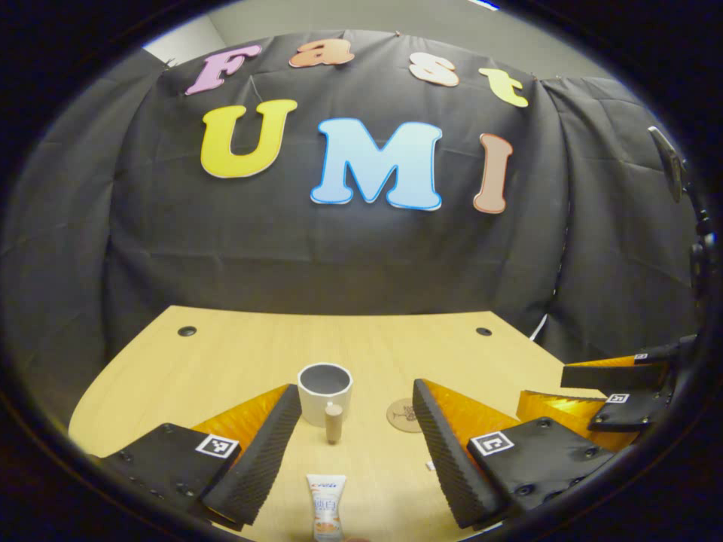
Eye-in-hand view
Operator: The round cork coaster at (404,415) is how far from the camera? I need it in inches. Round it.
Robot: 13
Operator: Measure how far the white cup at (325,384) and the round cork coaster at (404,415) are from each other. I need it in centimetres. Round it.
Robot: 15
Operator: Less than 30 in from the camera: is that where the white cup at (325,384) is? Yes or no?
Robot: yes
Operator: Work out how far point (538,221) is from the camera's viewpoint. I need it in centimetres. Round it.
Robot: 60
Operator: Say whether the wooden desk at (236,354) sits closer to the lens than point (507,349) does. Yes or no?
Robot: yes
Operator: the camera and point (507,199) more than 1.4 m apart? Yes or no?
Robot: no
